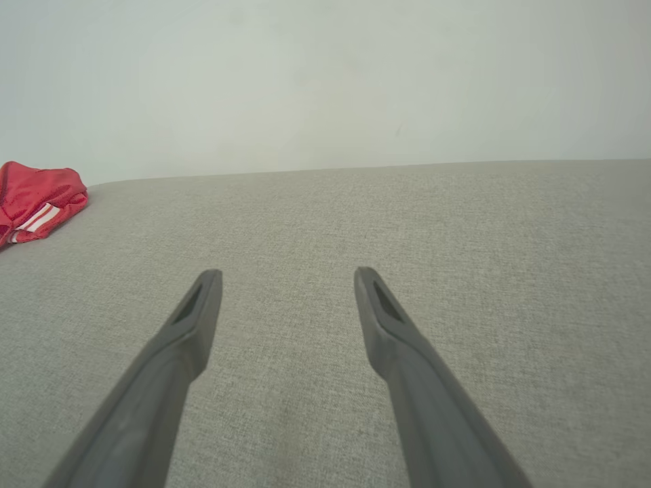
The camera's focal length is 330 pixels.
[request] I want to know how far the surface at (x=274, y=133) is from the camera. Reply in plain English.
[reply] The surface at (x=274, y=133) sits 600mm from the camera.
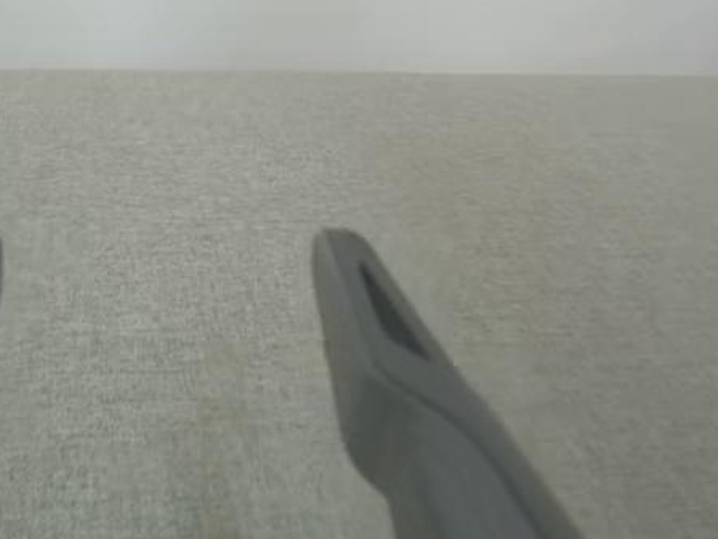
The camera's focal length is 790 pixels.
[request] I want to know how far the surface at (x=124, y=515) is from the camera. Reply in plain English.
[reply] The surface at (x=124, y=515) sits 151mm from the camera.
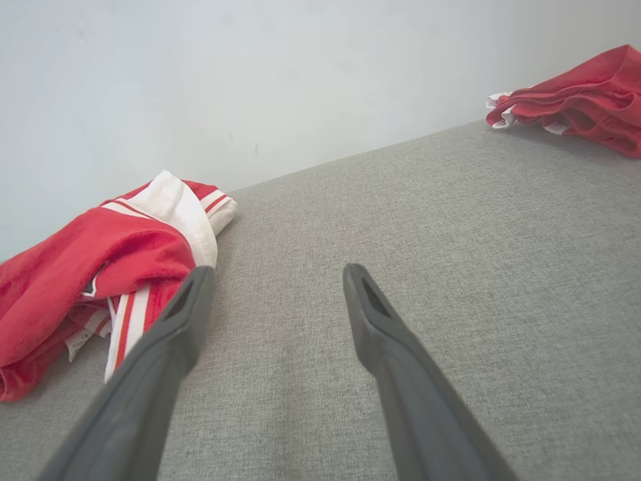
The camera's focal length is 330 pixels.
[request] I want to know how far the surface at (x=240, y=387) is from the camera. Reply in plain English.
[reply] The surface at (x=240, y=387) sits 166mm from the camera.
